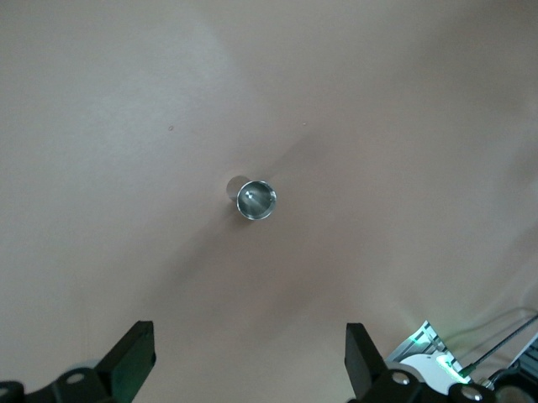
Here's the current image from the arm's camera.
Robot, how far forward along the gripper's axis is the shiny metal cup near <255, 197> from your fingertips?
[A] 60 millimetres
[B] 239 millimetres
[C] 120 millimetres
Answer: [B] 239 millimetres
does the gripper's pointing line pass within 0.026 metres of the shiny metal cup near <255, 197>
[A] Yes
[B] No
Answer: [B] No
